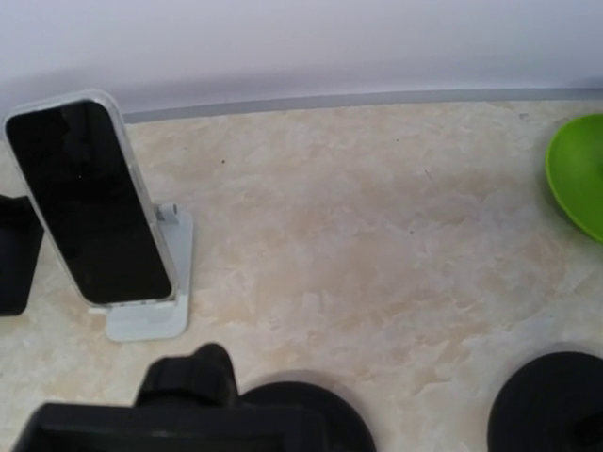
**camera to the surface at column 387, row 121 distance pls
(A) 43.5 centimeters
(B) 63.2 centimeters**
(A) 43.5 centimeters

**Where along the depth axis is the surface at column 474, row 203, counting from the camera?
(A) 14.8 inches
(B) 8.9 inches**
(A) 14.8 inches

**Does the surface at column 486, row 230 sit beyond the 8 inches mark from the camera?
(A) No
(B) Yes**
(B) Yes

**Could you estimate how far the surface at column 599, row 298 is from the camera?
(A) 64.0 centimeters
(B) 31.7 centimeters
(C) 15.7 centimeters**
(B) 31.7 centimeters

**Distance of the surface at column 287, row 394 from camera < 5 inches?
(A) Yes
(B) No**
(B) No

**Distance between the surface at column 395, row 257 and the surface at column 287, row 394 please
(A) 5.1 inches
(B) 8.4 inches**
(A) 5.1 inches

